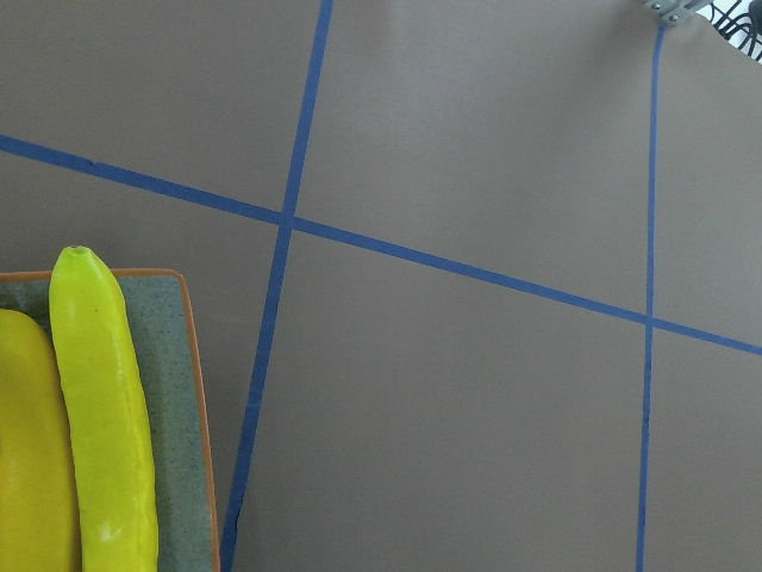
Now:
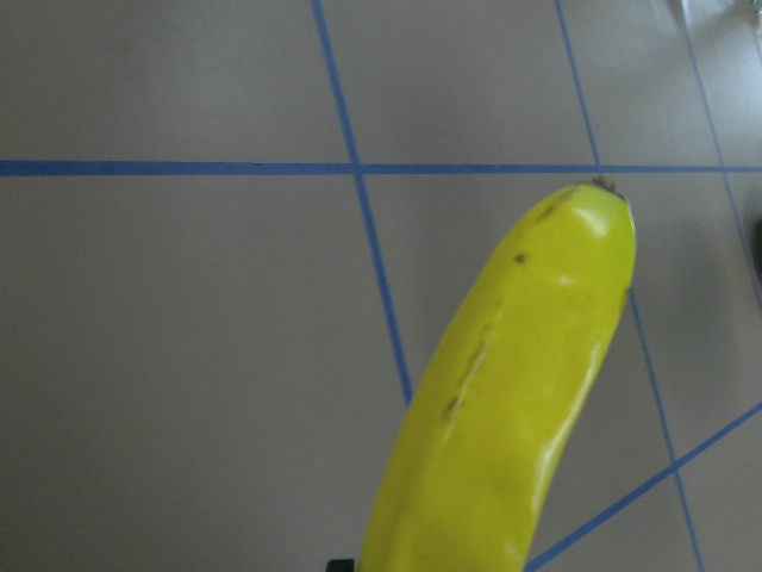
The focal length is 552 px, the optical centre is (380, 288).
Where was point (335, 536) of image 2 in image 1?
out of view
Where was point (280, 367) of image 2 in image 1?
[560, 465]
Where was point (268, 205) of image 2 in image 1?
[582, 333]
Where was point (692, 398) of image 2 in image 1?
out of view
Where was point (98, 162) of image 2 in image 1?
[488, 272]
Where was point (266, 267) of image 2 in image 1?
[569, 381]
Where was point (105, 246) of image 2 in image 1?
[478, 333]
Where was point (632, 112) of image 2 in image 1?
out of view
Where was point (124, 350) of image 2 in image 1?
[470, 415]
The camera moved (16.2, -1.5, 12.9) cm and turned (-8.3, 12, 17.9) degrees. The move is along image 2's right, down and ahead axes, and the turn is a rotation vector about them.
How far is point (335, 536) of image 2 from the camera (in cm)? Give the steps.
Match in image 1: out of view, so can't triangulate
Estimated depth ≈ 42.3 cm
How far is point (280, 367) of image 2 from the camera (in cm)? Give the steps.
Match in image 1: (560, 465)
Lens distortion: small
With the camera's turn undone = (560, 465) rotated by (8.3, -12, -17.9) degrees = (467, 333)
Shift in x = 467 − 280 = 187 px
Pixels from centre = 467 − 380 = 87 px
Depth = (focal length × move right − pixels from centre × move ahead) ÷ shift = (552 × 16.2 − 87 × 12.9) ÷ 187 = (8942.4 − 1122.3) ÷ 187 = 7820.1 ÷ 187 = 41.8 cm
